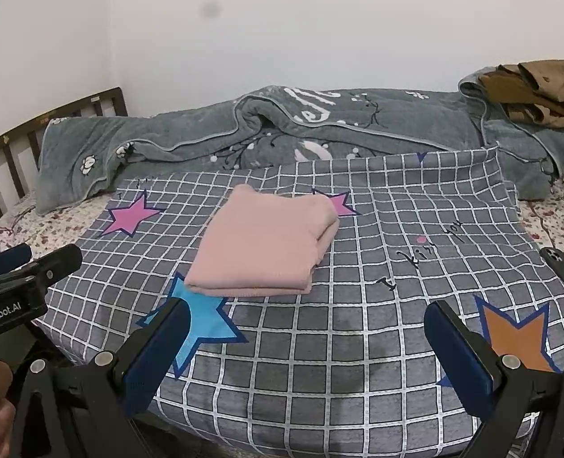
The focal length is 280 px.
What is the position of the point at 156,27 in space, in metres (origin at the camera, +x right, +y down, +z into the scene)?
(-0.592, -0.890, 0.899)

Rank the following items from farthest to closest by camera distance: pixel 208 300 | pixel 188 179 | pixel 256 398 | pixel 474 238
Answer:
pixel 188 179
pixel 474 238
pixel 208 300
pixel 256 398

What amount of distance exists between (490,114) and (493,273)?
46.0 cm

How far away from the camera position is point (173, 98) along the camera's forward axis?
1093 mm

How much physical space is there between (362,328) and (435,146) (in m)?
0.483

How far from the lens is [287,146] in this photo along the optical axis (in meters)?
0.666

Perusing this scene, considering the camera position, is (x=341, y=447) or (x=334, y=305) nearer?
(x=341, y=447)

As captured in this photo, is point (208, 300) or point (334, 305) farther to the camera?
point (208, 300)

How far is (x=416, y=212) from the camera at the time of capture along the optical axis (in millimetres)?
489

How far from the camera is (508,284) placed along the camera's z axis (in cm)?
28.5

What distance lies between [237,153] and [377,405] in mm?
641

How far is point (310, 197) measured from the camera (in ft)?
1.635

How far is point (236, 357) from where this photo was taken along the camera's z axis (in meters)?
0.304

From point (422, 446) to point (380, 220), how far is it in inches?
15.21

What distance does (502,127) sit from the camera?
18.79 inches

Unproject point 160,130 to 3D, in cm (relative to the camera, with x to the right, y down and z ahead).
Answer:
(-38.9, -30.5, 77.5)

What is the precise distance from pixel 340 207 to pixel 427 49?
0.733m

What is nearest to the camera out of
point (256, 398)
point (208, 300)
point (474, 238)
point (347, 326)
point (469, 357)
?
point (469, 357)

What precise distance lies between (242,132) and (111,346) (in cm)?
58.6

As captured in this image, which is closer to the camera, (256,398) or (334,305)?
(256,398)

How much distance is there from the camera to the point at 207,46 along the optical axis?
0.925 m

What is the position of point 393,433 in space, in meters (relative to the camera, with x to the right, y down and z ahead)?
(0.110, 0.216, 0.212)

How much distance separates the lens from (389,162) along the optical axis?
22.71 inches
